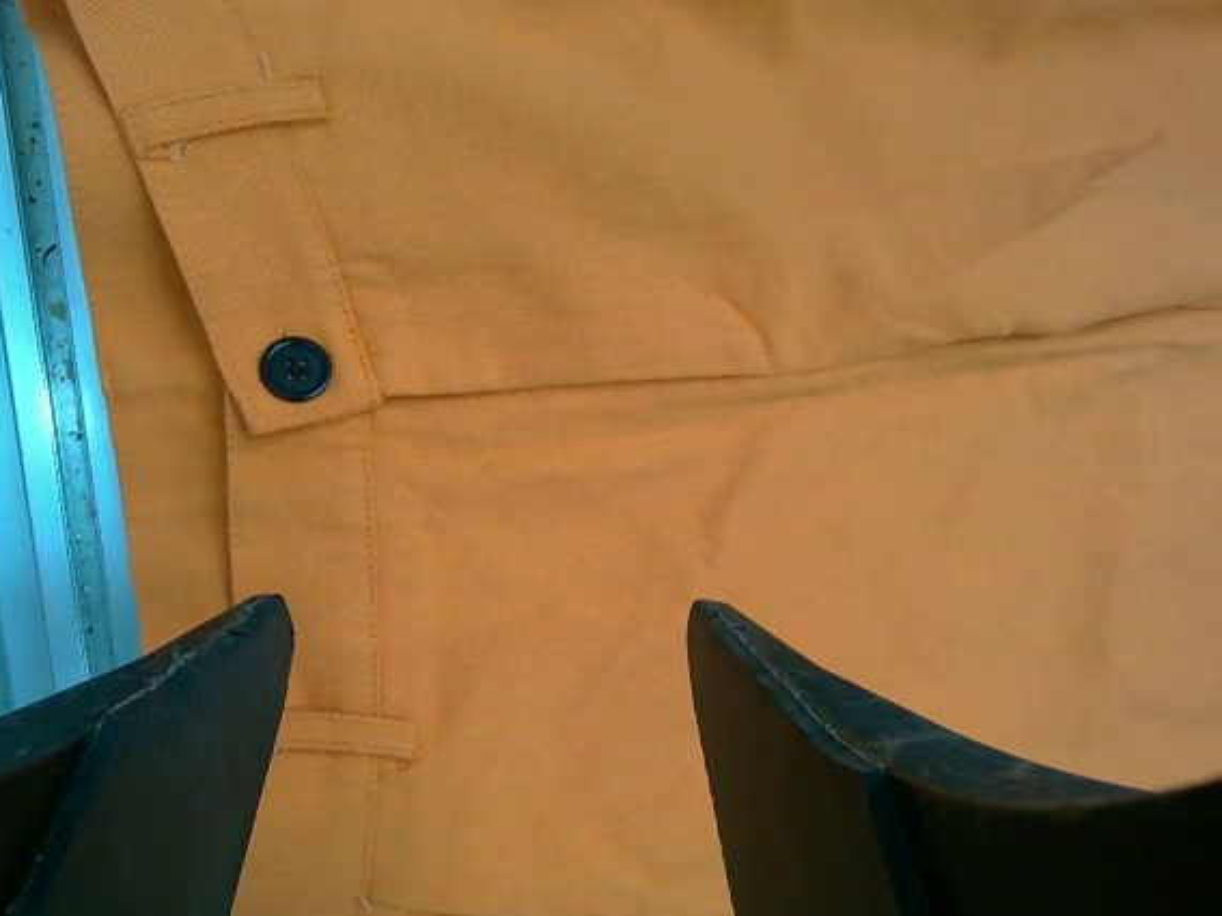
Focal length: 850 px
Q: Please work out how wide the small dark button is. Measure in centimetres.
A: Around 2 centimetres.
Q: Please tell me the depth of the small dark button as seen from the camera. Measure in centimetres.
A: Around 24 centimetres.
